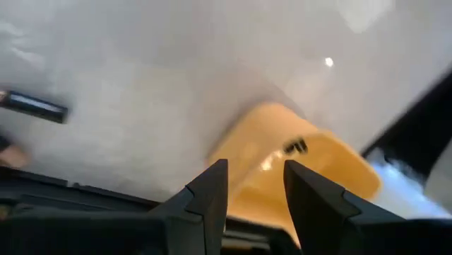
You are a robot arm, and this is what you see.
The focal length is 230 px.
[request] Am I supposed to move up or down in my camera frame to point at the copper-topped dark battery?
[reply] Up
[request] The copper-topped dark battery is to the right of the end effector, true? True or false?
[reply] False
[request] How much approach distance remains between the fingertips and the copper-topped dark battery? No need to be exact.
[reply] Roughly 3 cm
